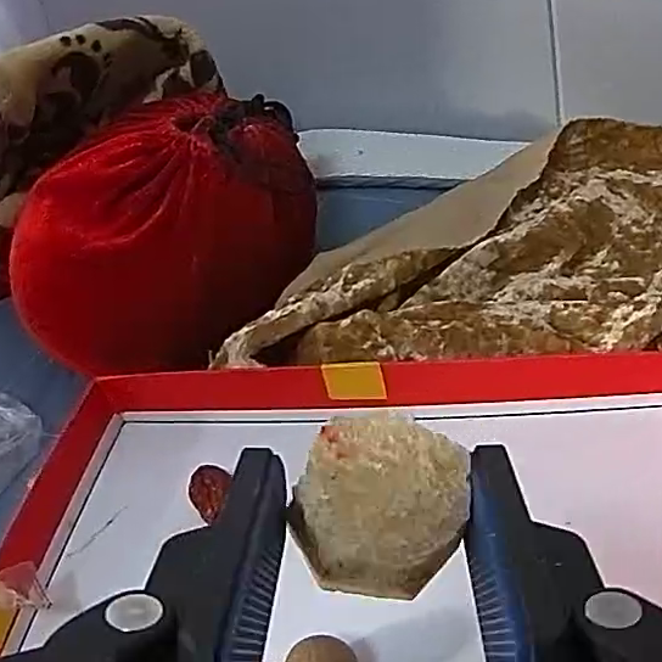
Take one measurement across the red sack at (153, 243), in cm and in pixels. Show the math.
Physical size ≈ 17.1 cm
Edges: (34, 336), (294, 136)
Size in the image = sqrt((294 - 34)^2 + (336 - 136)^2) = 328 px
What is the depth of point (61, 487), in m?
0.291
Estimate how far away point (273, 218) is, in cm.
35.9
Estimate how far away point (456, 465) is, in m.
0.111
